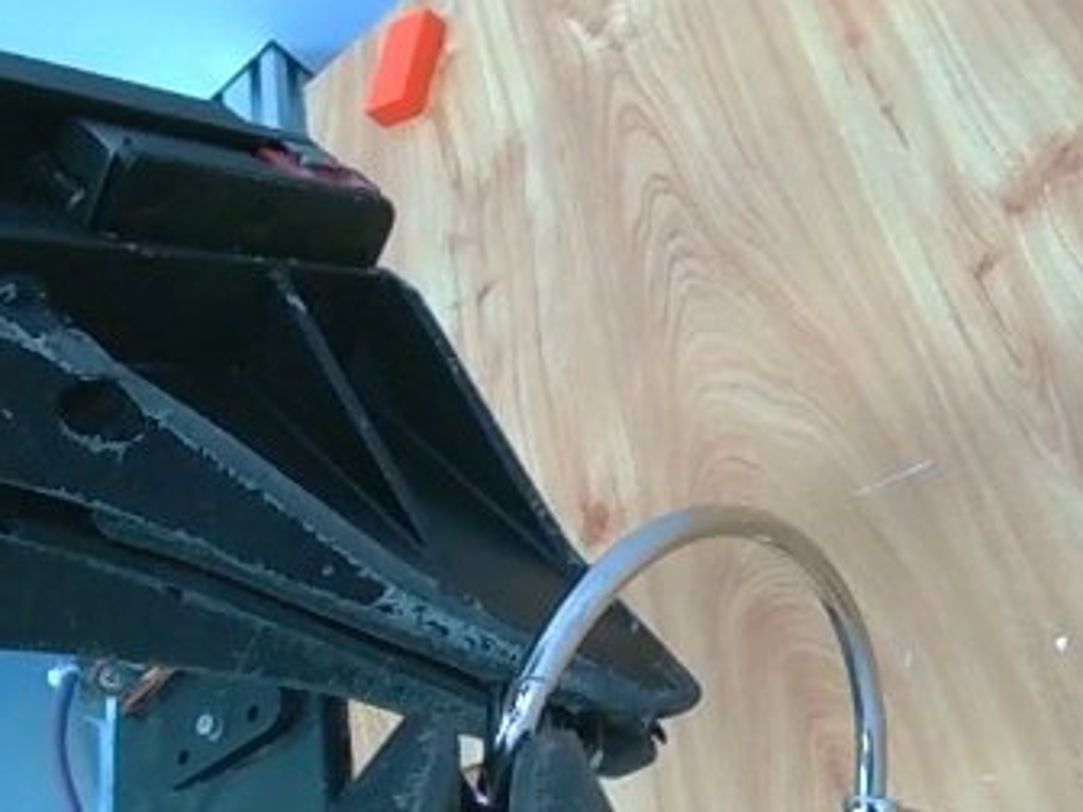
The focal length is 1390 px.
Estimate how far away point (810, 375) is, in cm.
41.2
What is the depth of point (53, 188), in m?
0.173
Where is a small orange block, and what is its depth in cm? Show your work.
Pixel: (414, 40)
Opposite edges: (390, 123), (420, 10)
Size in the image = √((420 − 390)² + (123 − 10)²) = 117 px
True size ≈ 5.4 cm
Distance = focal length × true size ÷ size in the image = 1390 × 5.4 ÷ 117 = 64.2 cm
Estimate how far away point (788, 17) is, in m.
0.478
